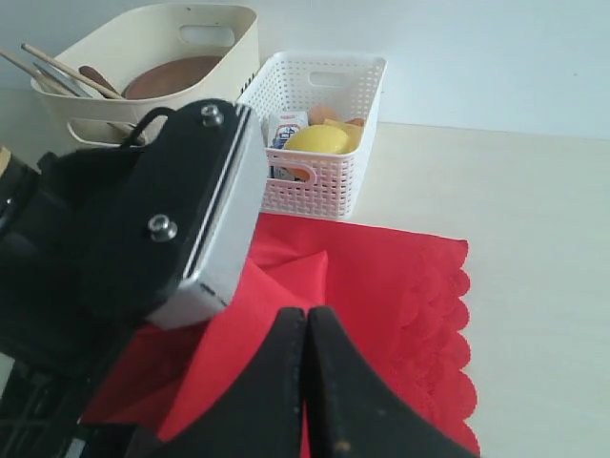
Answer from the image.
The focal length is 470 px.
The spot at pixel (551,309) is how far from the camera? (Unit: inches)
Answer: approximately 15 inches
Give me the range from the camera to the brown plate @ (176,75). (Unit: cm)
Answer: approximately 59 centimeters
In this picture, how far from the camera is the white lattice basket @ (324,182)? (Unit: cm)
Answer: approximately 44 centimeters
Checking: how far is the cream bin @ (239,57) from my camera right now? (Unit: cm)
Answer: approximately 49 centimeters
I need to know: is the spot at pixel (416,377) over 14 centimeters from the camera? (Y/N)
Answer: Y
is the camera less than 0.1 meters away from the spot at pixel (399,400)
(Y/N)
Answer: Y
